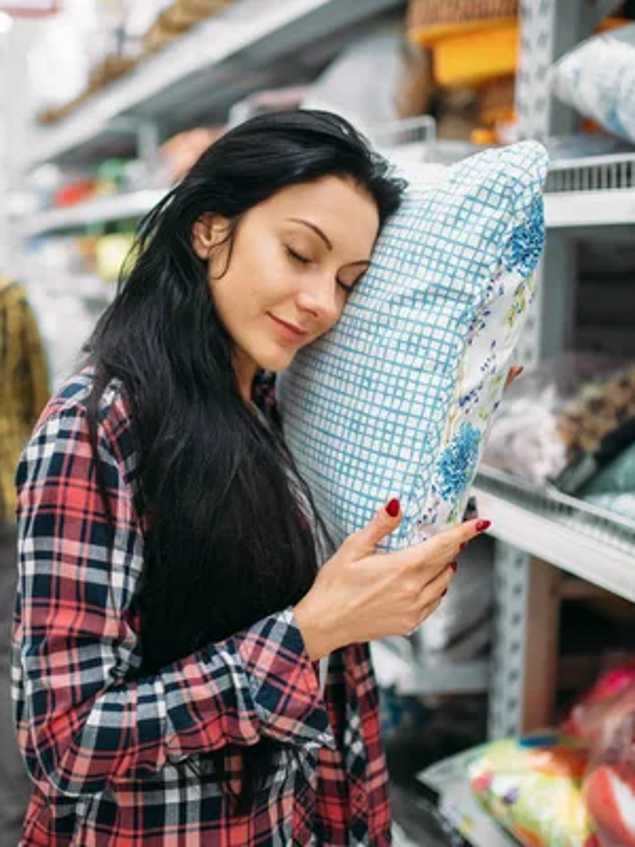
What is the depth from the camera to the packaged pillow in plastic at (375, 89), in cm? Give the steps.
Opposite edges: (401, 31), (329, 111)
True span parallel to the image plane ≈ 22.0 cm
Span in the image = √((401 − 329)² + (111 − 31)²) = 108 px
Focal length ≈ 1080 px
Depth = focal length × true span / span in the image = 1080 × 22.0 / 108 = 220.0 cm
